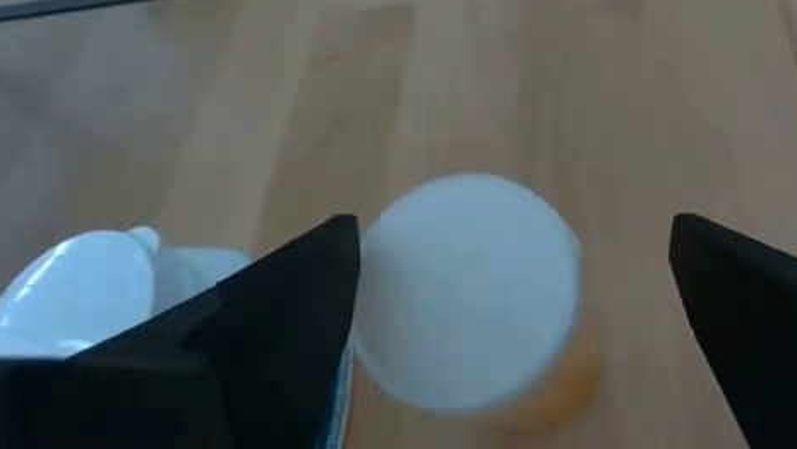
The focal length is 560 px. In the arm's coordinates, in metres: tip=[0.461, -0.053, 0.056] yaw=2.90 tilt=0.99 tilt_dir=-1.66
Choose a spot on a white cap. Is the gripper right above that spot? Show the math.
White cap: at (467, 293)
Spot straight below the gripper: (518, 242)
Offset right in the image ≈ -0.008 m
Offset up in the image ≈ -0.012 m
Image right, in the arm's axes = (cos(yaw), sin(yaw)) = (cos(2.90), sin(2.90)) = (-0.971, 0.239)
Image up, in the arm's axes = (-sin(yaw), cos(yaw)) = (-0.239, -0.971)
Move = offset right × image right + offset up × image up = -0.008 × (-0.971, 0.239) + (-0.012) × (-0.239, -0.971) = (0.011, 0.010) m
Target = tip + move = (0.461, -0.053) + (0.011, 0.010) = (0.472, -0.043) m
Length of the move = √(0.011² + 0.010²) = 0.015 m
Lined up (within 0.02 m)? 0.015 < 0.02, so yes
